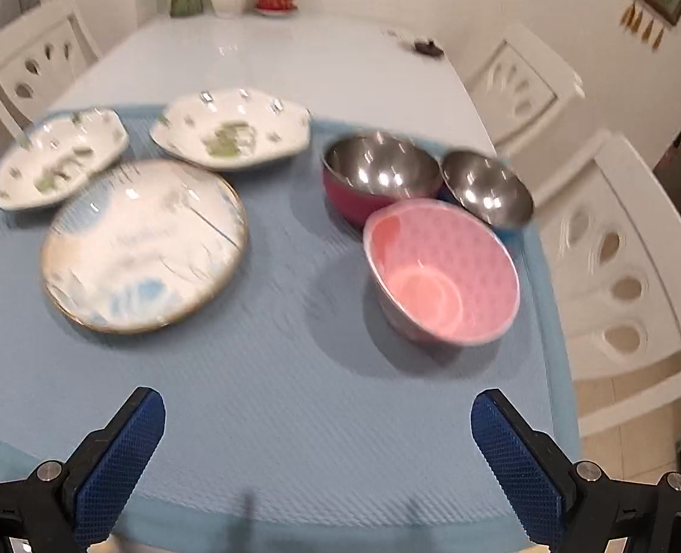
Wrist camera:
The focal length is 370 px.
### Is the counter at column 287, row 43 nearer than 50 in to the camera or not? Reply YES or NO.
YES

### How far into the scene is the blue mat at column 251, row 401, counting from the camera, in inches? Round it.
approx. 9 in

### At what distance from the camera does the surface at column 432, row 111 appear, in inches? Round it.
approx. 21 in

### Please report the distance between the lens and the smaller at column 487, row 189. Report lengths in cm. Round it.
approx. 39 cm

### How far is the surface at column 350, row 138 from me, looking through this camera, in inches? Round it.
approx. 14 in

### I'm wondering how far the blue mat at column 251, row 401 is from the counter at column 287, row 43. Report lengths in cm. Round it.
approx. 67 cm

